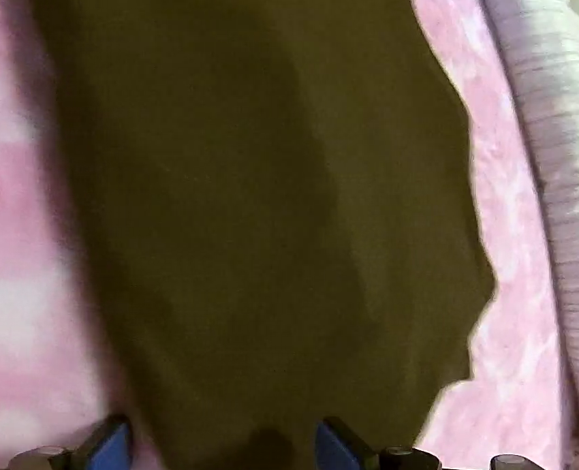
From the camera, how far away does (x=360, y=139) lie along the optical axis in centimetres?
21.7

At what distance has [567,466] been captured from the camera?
0.562 m

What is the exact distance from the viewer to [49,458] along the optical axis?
71 mm

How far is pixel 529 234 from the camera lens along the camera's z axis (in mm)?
467

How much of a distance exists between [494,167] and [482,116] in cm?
4.6

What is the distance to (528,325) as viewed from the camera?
434 mm

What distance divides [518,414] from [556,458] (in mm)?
246

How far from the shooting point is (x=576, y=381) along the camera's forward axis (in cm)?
53.9

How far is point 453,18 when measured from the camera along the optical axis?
1.313 ft

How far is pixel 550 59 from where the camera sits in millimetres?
469

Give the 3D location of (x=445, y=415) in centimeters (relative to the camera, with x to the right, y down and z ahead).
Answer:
(10.1, 10.9, 28.0)

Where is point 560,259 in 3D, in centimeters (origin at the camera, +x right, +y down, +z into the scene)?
(32.9, 2.0, 52.6)

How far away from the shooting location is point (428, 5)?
360 millimetres

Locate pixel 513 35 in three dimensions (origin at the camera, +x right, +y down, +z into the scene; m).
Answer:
(0.256, -0.227, 0.478)
